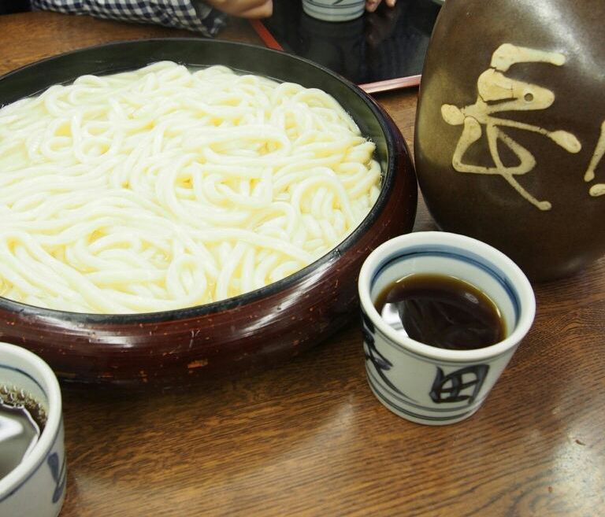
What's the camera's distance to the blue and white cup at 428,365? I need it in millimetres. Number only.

386

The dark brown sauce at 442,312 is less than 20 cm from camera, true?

No

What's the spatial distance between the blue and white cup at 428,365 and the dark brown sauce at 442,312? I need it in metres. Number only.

0.049

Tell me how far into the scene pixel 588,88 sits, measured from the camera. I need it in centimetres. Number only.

39.7

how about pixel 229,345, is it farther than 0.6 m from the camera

No

